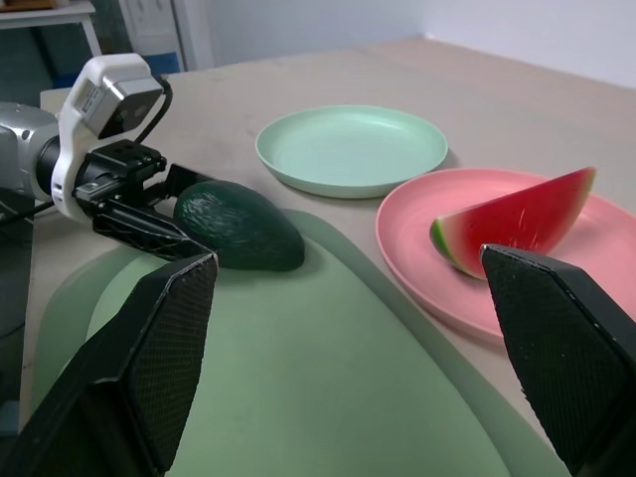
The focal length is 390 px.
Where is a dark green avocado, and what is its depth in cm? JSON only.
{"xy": [224, 214], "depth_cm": 25.1}
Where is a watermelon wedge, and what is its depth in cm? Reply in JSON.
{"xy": [529, 219], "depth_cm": 24.2}
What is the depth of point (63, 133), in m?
0.249
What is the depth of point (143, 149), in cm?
30.1
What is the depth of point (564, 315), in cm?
6.9
